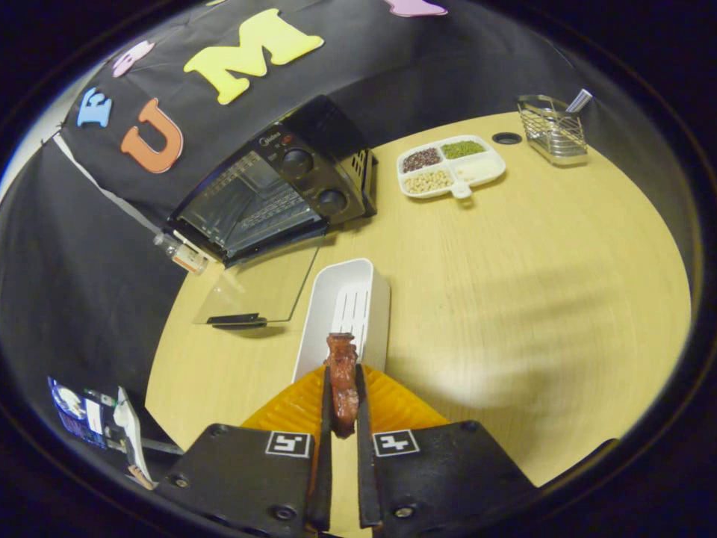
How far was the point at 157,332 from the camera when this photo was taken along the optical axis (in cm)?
68.2

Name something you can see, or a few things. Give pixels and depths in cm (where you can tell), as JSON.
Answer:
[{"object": "dark handle", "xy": [235, 322], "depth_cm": 29.0}, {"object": "white slotted tray", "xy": [328, 300], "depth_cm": 26.2}, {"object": "black toaster oven", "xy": [278, 187], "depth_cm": 52.9}, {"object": "small bottle", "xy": [181, 252], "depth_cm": 56.2}, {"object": "wire basket", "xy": [553, 128]}, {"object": "white divided dish", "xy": [449, 166], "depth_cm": 32.0}]

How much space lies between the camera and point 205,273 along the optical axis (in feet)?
2.020

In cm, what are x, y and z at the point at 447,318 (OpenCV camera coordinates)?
(8.0, 5.0, 20.4)

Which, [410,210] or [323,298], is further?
[410,210]

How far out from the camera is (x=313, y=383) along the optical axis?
0.370ft

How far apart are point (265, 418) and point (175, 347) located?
636mm

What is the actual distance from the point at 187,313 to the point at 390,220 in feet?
1.981

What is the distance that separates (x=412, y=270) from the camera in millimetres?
257

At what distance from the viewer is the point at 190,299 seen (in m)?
0.590

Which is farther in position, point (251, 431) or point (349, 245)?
point (349, 245)

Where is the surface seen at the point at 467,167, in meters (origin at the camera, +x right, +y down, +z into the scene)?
(0.159, -0.168, 0.300)

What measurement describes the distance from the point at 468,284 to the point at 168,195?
99.9cm

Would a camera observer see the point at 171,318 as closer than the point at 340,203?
No

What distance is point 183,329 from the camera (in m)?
0.511

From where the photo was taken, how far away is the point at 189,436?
251 millimetres

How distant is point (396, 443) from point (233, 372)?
0.330 m

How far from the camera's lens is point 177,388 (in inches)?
14.49
